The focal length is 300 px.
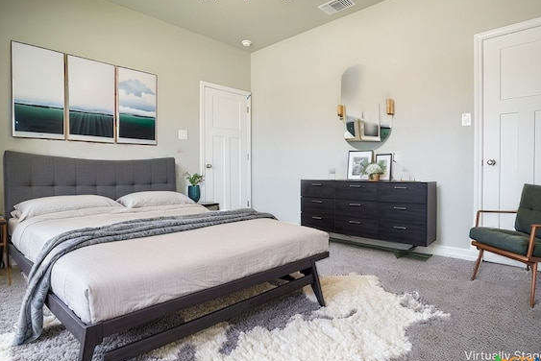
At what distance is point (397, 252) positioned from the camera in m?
3.46

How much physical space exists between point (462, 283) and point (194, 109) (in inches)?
155

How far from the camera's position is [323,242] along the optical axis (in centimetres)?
225

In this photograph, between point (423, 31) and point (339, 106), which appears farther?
point (339, 106)

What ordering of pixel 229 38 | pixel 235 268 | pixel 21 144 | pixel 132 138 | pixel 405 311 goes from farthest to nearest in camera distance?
pixel 229 38 → pixel 132 138 → pixel 21 144 → pixel 405 311 → pixel 235 268

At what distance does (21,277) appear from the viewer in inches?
106

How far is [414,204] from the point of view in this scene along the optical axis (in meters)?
3.19

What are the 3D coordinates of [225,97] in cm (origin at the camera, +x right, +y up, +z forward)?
(-75, 137, 500)

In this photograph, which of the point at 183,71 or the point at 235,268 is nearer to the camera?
the point at 235,268

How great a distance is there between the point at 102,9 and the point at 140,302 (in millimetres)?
3799

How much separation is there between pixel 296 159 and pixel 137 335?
11.4ft

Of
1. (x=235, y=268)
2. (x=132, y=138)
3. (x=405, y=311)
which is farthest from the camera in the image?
(x=132, y=138)

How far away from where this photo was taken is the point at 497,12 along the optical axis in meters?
3.04

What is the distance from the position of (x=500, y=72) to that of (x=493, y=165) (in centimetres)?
93

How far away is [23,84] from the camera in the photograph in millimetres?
3107

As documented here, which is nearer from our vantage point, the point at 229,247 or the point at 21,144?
the point at 229,247

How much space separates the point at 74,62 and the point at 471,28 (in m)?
4.34

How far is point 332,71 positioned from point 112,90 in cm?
294

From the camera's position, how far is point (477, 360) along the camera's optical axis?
1550mm

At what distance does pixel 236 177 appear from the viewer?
17.0 feet

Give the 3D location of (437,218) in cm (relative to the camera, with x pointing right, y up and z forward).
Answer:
(188, -43, 345)

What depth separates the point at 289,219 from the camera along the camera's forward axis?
16.2 feet

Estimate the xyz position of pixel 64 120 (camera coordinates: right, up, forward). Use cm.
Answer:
(-231, 68, 338)
